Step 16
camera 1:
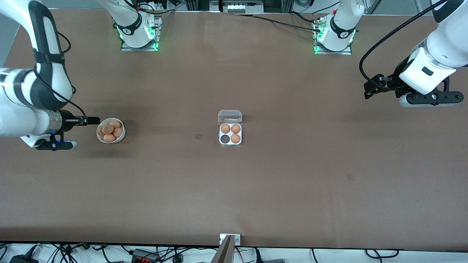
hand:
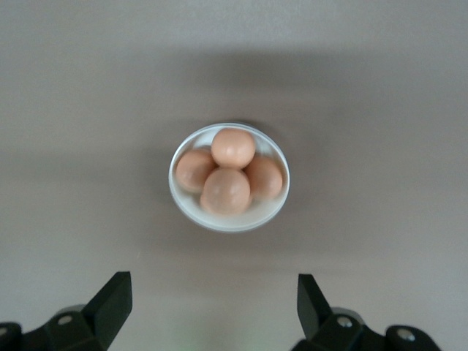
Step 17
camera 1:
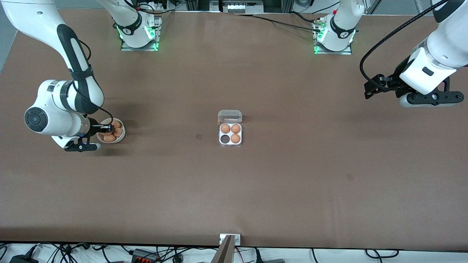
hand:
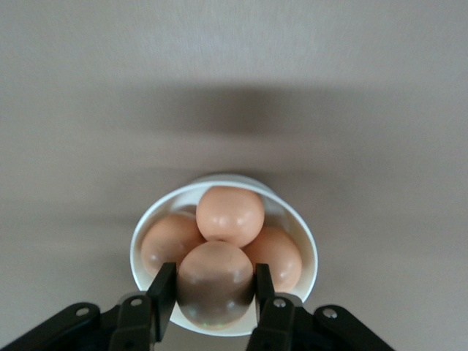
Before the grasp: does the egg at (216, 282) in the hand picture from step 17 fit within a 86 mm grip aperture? yes
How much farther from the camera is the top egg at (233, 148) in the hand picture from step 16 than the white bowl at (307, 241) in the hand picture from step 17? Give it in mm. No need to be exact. 79 mm
